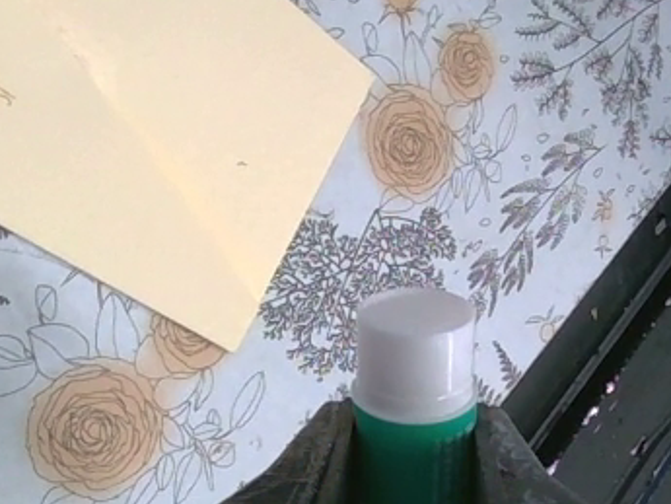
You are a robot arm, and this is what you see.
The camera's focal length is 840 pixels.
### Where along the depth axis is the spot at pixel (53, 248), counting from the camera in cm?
24.6 cm.

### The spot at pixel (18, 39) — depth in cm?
24.2 cm.

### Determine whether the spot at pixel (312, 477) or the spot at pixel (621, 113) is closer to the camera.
The spot at pixel (312, 477).

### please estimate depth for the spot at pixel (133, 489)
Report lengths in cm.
25.8 cm.

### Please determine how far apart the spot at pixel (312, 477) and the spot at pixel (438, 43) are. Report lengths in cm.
24.3 cm.

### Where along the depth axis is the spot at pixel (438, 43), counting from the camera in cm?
31.8 cm.

